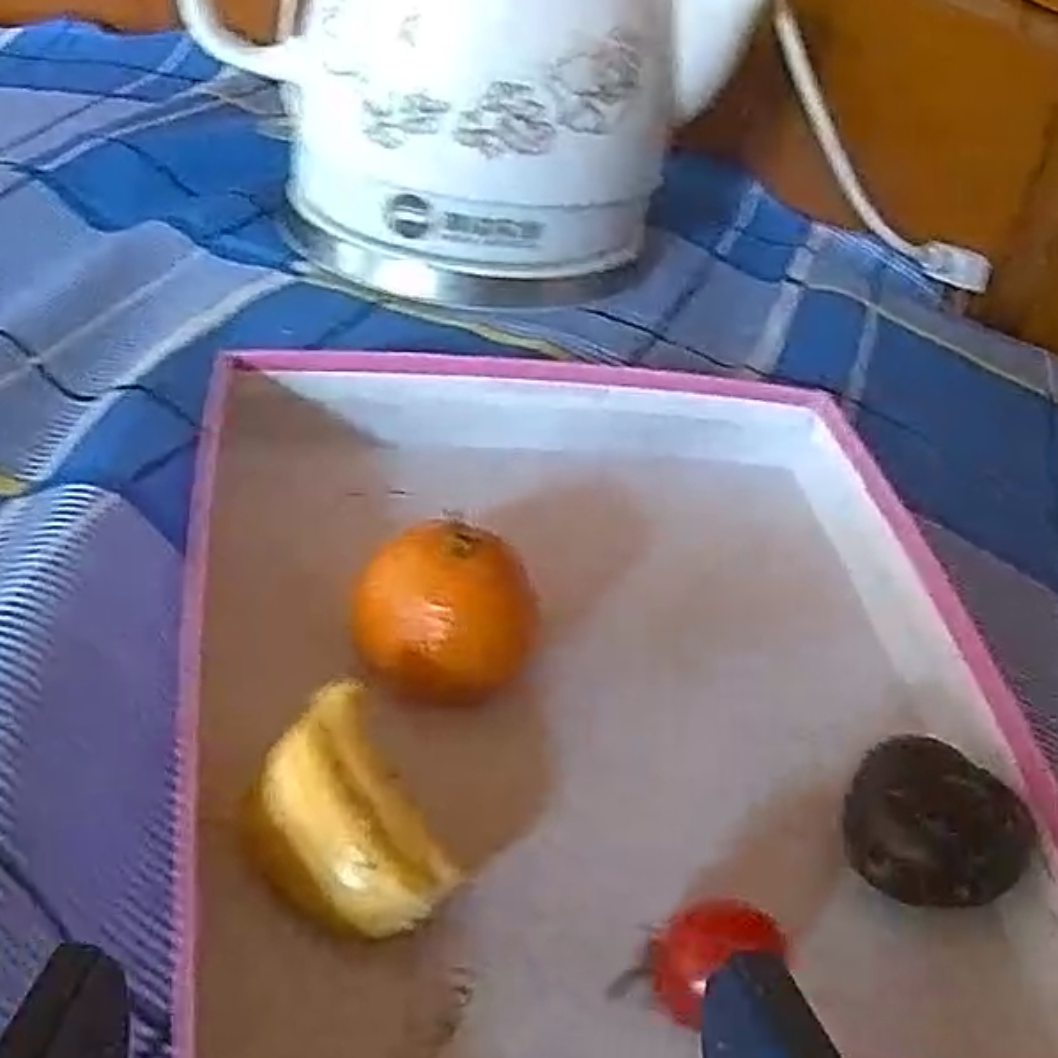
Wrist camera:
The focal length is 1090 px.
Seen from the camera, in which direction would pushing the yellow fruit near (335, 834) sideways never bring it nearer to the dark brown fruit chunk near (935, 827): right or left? left
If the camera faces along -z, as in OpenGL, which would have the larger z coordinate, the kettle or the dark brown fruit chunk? the dark brown fruit chunk
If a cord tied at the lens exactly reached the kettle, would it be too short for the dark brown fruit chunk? no
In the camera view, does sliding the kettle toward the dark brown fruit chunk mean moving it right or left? right
